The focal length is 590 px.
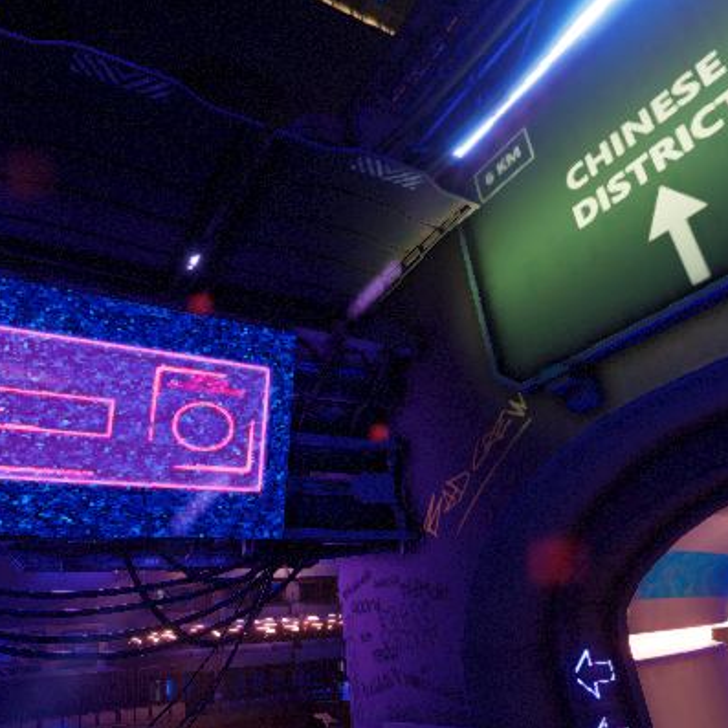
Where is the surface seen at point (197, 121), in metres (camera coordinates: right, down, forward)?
(-2.45, -3.49, 8.35)

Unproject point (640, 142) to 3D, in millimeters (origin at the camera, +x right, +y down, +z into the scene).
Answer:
(4407, -3582, 10148)

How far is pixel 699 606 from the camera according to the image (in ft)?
62.1

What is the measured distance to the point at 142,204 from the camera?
9.69m

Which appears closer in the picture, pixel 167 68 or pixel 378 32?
pixel 167 68

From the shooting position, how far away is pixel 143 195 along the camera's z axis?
31.2ft

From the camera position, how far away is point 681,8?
9.94 meters

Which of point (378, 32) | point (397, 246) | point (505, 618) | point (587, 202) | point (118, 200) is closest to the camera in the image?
point (118, 200)

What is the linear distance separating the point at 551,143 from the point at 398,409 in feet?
23.2

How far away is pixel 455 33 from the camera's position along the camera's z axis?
133 feet

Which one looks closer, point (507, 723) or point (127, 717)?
point (507, 723)

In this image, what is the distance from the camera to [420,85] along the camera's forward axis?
144 ft

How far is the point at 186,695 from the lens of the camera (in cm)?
3038

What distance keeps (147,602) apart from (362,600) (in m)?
6.75

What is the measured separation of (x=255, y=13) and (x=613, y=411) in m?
71.4

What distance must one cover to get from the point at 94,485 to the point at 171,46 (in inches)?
2708

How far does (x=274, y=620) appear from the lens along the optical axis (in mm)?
33265

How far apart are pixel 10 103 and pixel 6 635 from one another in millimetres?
8634

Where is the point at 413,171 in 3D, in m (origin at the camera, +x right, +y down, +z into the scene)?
(0.76, -3.17, 9.92)

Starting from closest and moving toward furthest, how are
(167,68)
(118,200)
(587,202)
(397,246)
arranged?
(118,200) → (587,202) → (397,246) → (167,68)

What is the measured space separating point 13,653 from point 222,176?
29.4 feet

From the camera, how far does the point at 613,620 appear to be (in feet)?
48.9

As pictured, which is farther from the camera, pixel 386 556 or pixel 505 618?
pixel 386 556
